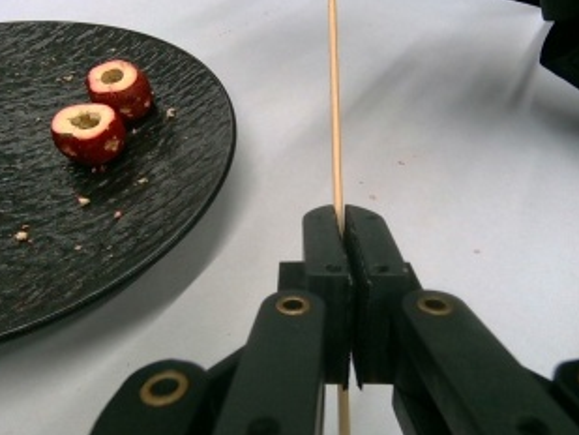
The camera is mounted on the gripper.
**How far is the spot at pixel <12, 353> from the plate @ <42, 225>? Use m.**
Approx. 0.049 meters

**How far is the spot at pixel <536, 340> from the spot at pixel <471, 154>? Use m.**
Approx. 0.110 meters

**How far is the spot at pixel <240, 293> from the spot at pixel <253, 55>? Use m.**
Approx. 0.188 meters

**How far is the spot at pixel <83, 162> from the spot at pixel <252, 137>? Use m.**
Approx. 0.085 meters

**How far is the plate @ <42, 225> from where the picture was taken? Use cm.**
Approx. 16.3 centimeters

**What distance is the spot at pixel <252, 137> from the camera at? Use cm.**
Approx. 22.5 centimeters

